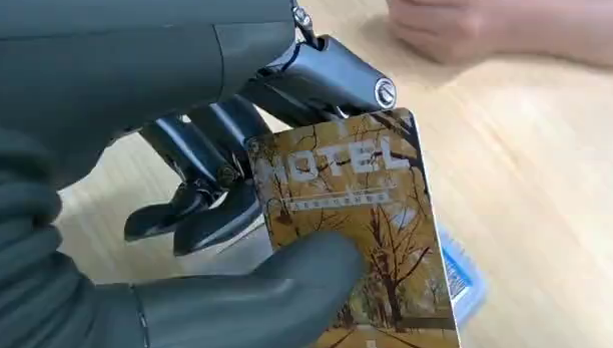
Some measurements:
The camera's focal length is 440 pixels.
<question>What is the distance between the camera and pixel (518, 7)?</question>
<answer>11.3 in.</answer>
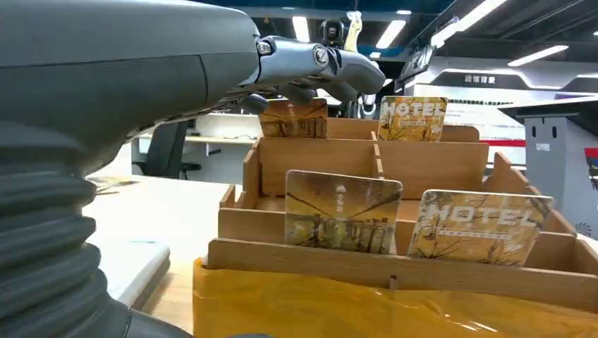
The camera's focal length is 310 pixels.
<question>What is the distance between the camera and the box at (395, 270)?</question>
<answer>5.6 in.</answer>
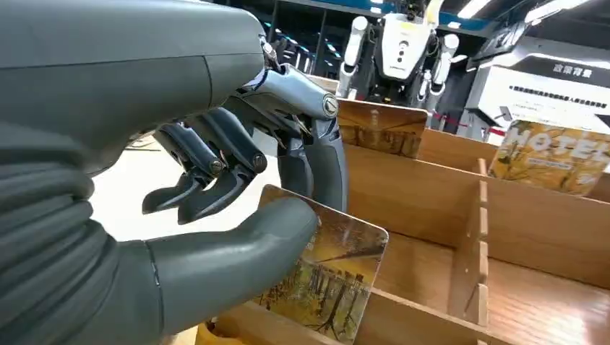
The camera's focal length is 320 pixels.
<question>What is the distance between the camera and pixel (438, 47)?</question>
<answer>77.6 in.</answer>
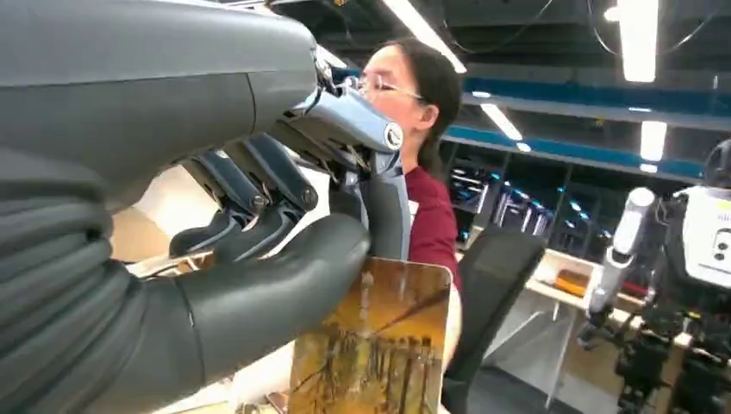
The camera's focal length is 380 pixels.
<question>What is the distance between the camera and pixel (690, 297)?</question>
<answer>59.7 in.</answer>
